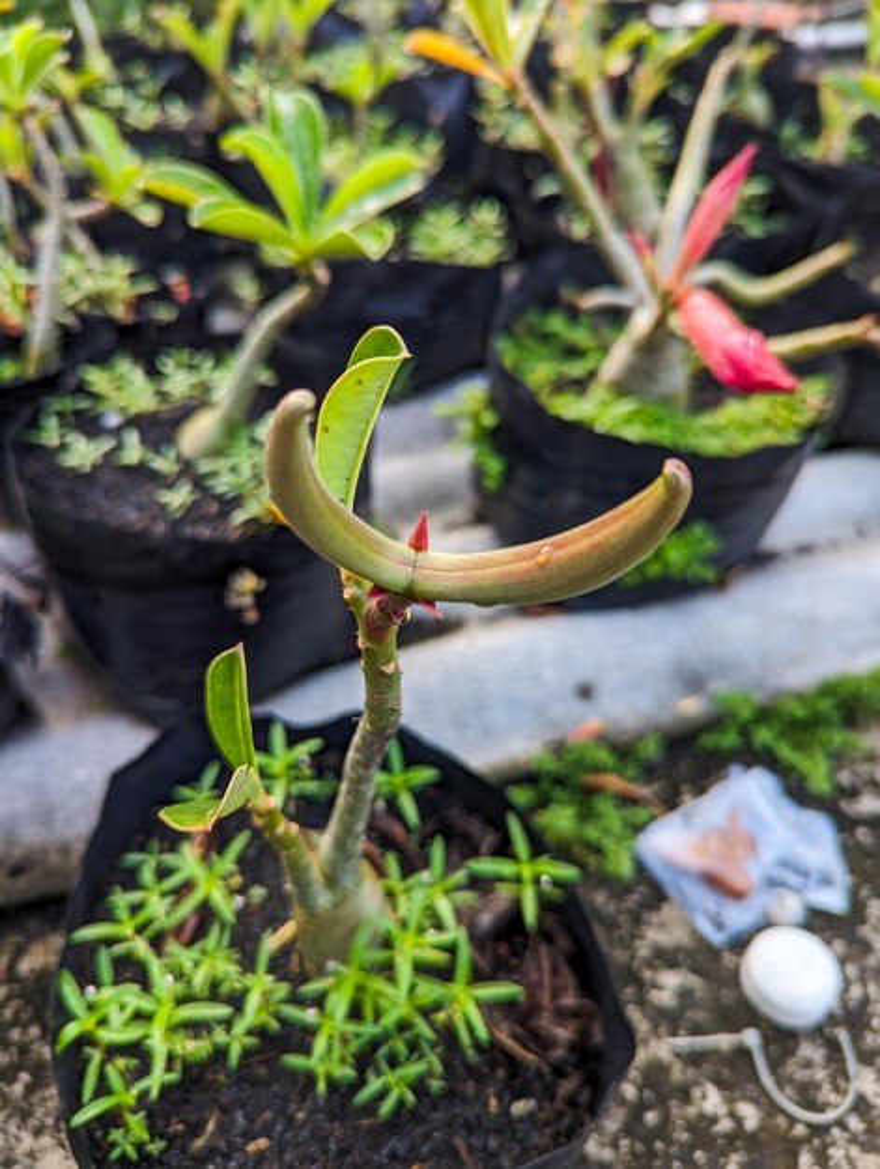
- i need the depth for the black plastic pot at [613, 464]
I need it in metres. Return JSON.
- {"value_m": 0.676}
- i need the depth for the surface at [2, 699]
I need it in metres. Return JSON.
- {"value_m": 0.634}
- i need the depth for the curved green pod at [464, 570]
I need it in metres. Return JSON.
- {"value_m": 0.365}
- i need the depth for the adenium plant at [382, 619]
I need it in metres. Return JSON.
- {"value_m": 0.378}
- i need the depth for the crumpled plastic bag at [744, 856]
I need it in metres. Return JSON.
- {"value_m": 0.637}
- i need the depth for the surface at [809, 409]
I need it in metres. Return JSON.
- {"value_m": 0.744}
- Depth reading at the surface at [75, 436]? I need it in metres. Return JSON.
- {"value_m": 0.649}
